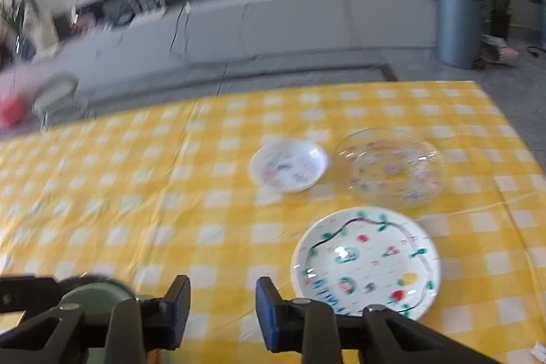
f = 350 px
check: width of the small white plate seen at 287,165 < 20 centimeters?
yep
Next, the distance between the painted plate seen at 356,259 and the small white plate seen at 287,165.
about 16.5 centimeters
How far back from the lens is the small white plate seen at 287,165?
about 44.1 centimeters
